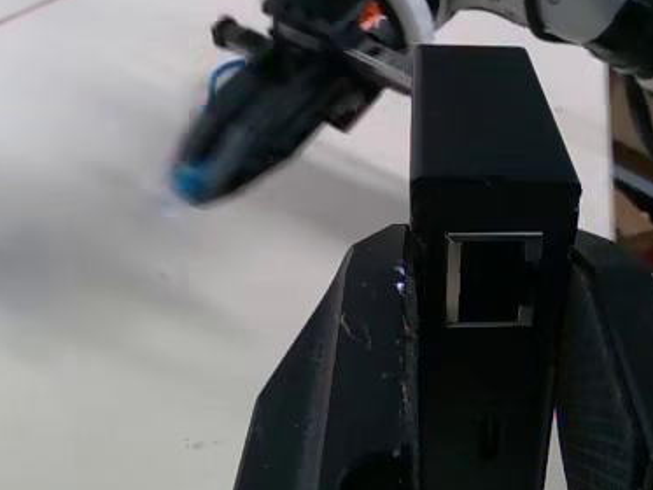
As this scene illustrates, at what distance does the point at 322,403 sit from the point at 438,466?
1.50 inches

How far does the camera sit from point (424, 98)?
0.096 meters

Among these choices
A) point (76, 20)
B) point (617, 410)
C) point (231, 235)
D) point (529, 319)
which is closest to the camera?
point (617, 410)

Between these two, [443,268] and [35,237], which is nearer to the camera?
[443,268]

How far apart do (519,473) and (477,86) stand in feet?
0.185

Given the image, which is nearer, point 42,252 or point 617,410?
point 617,410

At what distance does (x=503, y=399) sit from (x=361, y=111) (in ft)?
0.733

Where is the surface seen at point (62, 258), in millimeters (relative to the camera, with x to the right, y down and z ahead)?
(-100, 5, 278)

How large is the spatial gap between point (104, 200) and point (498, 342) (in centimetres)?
24.8

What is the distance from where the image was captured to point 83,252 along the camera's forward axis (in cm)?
28.2

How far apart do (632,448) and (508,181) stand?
0.032 meters

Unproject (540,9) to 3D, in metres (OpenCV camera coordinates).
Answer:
(0.095, -0.105, 0.293)

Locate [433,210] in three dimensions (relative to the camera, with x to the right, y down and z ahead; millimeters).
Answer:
(12, -4, 80)

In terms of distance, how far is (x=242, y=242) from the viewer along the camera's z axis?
30.6cm

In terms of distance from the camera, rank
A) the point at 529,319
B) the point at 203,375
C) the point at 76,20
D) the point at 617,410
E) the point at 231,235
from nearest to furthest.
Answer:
the point at 617,410 < the point at 529,319 < the point at 203,375 < the point at 231,235 < the point at 76,20

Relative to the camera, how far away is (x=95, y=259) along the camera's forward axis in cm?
28.1

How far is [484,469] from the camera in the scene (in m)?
0.097

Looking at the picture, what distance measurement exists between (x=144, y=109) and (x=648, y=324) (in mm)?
322

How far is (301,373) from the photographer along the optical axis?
0.070 metres

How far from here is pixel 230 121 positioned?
271mm

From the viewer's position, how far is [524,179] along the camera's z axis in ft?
0.253

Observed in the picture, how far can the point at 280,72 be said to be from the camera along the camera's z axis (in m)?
0.277
